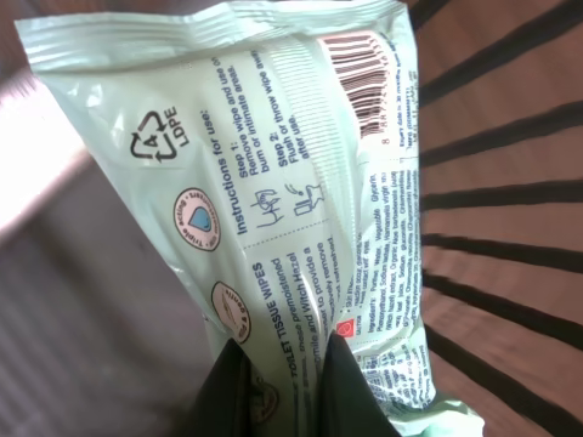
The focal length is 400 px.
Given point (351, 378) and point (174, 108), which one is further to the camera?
point (174, 108)

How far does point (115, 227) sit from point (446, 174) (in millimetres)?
265

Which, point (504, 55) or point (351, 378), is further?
point (504, 55)

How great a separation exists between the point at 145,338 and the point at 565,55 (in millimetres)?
426

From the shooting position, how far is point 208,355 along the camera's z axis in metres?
0.27

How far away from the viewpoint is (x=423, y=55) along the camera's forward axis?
0.34 metres

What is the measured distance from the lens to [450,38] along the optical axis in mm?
341

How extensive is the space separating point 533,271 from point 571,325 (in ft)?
0.21

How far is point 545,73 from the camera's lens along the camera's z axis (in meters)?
0.36

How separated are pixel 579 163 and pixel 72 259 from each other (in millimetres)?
428

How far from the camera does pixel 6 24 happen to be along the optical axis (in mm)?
193

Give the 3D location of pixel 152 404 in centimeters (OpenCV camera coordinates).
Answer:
(-9.6, 12.9, 26.7)

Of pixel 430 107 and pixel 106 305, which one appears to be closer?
pixel 106 305

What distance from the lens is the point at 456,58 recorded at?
341 mm

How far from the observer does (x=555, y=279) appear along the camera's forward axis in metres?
0.36

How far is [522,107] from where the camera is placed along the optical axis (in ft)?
1.16

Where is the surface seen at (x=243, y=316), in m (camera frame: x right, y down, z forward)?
(-0.010, 0.020, 0.081)
